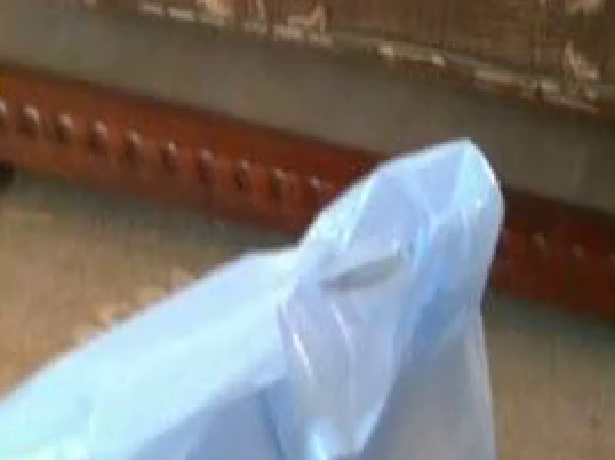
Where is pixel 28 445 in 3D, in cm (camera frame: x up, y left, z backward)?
(-5.0, 8.6, -22.4)

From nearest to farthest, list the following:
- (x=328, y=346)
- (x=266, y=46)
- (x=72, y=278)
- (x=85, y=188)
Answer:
(x=328, y=346) < (x=266, y=46) < (x=72, y=278) < (x=85, y=188)

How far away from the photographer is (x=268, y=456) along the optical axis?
0.703 feet

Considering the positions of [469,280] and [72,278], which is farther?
[72,278]

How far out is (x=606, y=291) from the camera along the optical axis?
2.565 ft

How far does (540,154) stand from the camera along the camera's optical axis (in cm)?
75.6

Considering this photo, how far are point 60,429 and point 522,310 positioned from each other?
77.4 cm

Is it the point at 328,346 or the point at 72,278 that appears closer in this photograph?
the point at 328,346

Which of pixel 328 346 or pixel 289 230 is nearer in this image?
pixel 328 346

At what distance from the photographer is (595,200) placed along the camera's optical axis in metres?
0.766

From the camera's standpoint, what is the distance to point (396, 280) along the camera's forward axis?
22.5 cm

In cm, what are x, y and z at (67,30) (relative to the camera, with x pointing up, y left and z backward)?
(15.4, 25.0, -78.0)

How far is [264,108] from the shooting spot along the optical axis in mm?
786

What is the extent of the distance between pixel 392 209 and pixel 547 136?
557 mm

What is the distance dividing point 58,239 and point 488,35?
53.6cm

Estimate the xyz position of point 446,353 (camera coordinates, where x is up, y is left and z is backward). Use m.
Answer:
(-0.029, -0.044, -0.234)

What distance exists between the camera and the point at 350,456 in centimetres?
21.4

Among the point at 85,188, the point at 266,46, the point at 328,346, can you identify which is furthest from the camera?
the point at 85,188

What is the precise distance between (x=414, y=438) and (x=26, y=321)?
2.102 feet

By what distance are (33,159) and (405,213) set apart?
2.243 ft

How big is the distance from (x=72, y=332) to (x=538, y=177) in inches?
19.50

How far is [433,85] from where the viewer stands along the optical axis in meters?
0.744

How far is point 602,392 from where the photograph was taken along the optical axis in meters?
0.823
